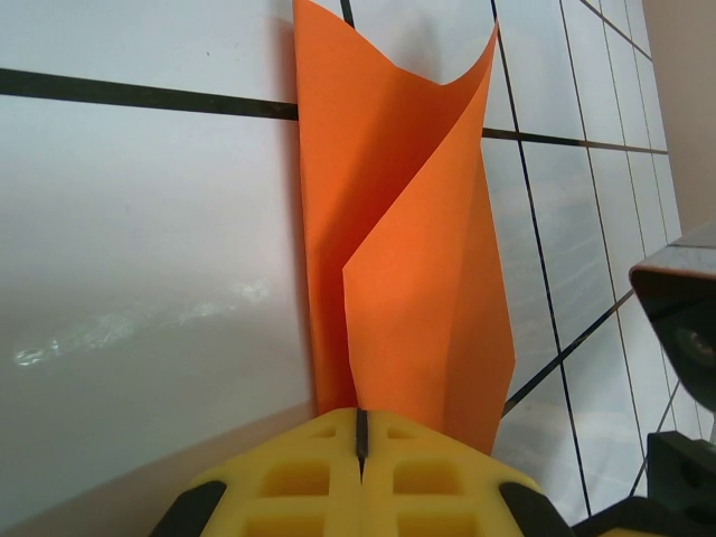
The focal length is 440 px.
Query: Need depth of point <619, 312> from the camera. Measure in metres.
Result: 0.271
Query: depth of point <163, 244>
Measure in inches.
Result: 3.1
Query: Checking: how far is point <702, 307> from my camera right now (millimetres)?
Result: 90
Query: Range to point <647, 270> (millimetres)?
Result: 100
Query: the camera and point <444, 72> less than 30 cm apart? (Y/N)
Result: Y
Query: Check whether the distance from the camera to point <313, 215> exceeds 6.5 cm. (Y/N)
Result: Y
